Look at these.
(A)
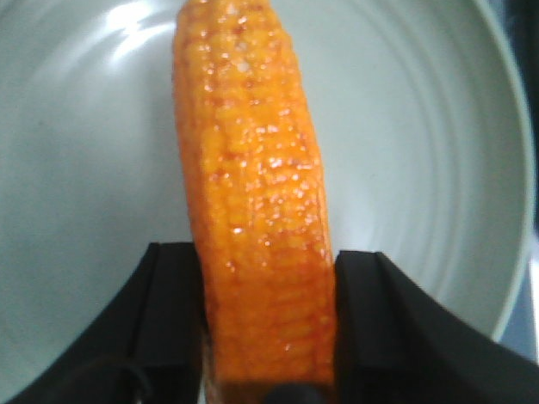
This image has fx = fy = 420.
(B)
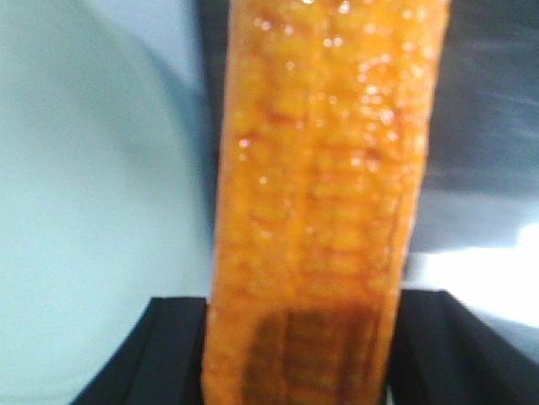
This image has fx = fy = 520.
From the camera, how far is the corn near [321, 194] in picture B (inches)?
3.4 inches
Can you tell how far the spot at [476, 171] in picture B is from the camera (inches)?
6.6 inches
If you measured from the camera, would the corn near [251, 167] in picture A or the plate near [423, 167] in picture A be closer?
The corn
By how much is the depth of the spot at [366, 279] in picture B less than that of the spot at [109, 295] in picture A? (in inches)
2.0 inches
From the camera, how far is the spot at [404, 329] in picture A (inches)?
3.4 inches
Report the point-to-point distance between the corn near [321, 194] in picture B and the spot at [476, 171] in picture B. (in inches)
4.0 inches
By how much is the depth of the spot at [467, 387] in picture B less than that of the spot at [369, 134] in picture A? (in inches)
2.6 inches
